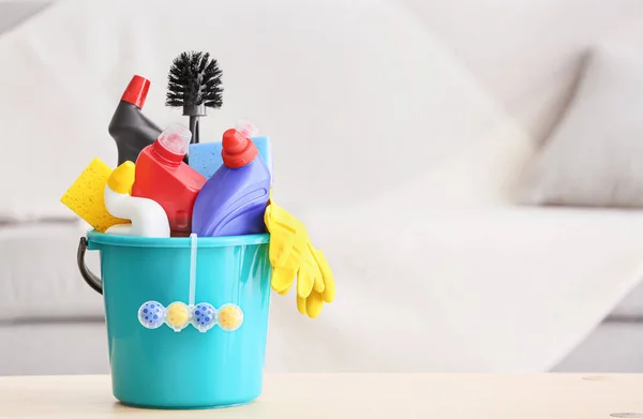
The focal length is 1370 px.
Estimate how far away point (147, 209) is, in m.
1.88
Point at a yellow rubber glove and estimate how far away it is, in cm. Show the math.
Location: (297, 262)
Edge pixels: (270, 200), (318, 314)
Size in pixels = √((318 − 270)² + (314 − 200)²) = 124 px
True size ≈ 17.1 cm
Distance = focal length × true size / size in pixels = 1370 × 17.1 / 124 = 188.9 cm
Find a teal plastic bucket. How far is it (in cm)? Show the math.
Location: (188, 347)
Edge pixels: (95, 232), (245, 401)
Size in pixels = √((245 − 95)² + (401 − 232)²) = 226 px
True size ≈ 31.3 cm
Distance = focal length × true size / size in pixels = 1370 × 31.3 / 226 = 189.7 cm
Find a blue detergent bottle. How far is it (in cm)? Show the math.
Location: (234, 192)
Edge pixels: (220, 235), (250, 139)
Size in pixels = √((250 − 220)² + (235 − 139)²) = 101 px
True size ≈ 13.8 cm
Distance = focal length × true size / size in pixels = 1370 × 13.8 / 101 = 187.2 cm
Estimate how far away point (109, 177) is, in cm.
191.0
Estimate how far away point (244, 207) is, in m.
1.90
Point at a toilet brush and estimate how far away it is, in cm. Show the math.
Location: (194, 87)
Edge pixels: (194, 51), (194, 143)
Size in pixels = 143 − 51 = 92 px
True size ≈ 13.6 cm
Distance = focal length × true size / size in pixels = 1370 × 13.6 / 92 = 202.5 cm
